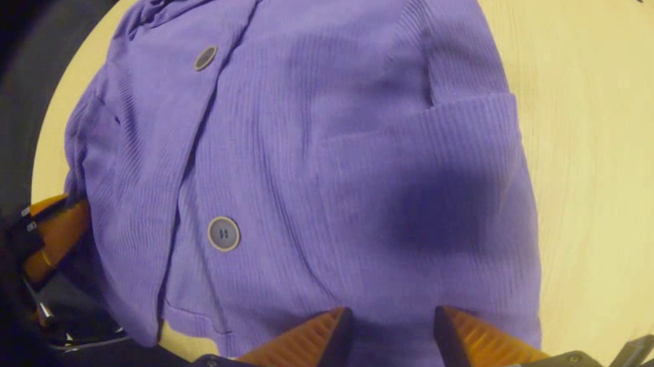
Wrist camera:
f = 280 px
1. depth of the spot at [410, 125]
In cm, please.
Approx. 10.5 cm.
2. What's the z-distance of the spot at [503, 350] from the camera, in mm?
Approx. 67 mm.
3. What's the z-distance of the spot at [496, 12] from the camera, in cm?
Approx. 12.6 cm.
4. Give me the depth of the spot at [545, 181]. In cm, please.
Approx. 10.3 cm.
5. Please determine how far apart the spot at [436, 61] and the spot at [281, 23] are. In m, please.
Approx. 0.107 m.
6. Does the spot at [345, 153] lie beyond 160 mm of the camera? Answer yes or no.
No.
